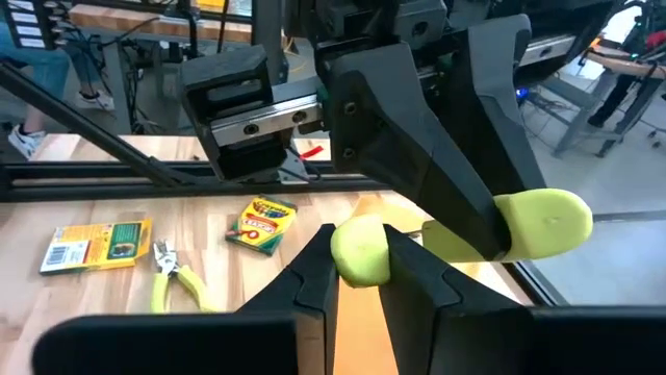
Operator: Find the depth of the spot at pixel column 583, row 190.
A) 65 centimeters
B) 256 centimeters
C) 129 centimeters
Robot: B)
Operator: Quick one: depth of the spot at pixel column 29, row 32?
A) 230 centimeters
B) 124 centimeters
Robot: B)
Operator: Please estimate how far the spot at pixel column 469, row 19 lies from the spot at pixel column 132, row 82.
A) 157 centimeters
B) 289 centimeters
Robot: A)
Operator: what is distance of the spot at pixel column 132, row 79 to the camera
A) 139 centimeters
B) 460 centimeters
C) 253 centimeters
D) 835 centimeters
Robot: A)
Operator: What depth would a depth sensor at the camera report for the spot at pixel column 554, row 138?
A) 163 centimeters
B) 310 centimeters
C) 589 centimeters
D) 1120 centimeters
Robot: B)
